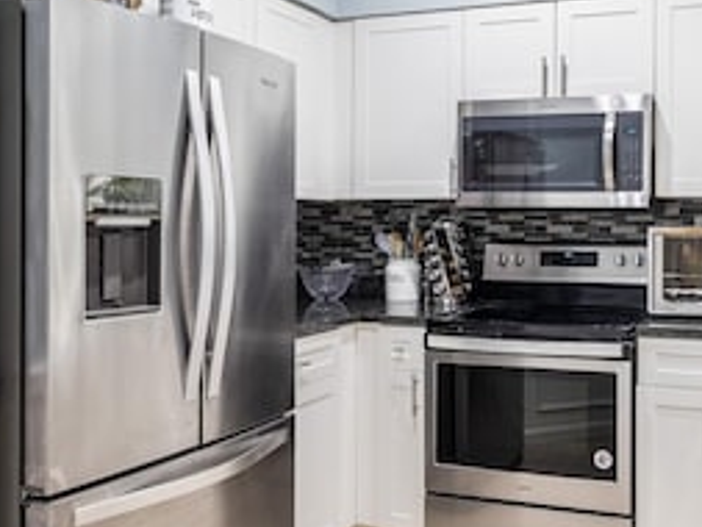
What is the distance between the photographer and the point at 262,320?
2243 millimetres

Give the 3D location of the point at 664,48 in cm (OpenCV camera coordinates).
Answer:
(117, -81, 275)

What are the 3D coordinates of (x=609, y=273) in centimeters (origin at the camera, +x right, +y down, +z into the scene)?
(107, 4, 313)

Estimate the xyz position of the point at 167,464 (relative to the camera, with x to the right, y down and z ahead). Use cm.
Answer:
(-39, 46, 199)

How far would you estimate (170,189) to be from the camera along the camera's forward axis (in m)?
1.95

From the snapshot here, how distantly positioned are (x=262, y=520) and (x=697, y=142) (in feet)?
6.31

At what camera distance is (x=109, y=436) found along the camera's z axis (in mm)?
1854

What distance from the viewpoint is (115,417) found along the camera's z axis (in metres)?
1.86

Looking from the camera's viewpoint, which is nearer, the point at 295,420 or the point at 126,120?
the point at 126,120

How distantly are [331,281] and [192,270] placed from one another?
1.35 meters

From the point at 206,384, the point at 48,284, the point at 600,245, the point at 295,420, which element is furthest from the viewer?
the point at 600,245

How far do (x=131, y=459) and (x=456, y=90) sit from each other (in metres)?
1.95

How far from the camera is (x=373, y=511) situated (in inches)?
122

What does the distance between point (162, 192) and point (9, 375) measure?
1.56ft

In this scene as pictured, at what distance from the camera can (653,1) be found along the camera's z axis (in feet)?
9.10

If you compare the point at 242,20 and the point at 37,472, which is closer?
the point at 37,472

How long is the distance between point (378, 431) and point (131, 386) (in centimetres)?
136

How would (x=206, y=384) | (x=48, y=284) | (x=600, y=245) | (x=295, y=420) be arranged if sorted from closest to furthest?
(x=48, y=284), (x=206, y=384), (x=295, y=420), (x=600, y=245)

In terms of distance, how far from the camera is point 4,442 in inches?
71.4

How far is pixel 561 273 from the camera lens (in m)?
3.22

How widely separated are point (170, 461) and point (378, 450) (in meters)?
1.22

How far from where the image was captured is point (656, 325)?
2.54 m

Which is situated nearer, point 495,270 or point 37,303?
point 37,303
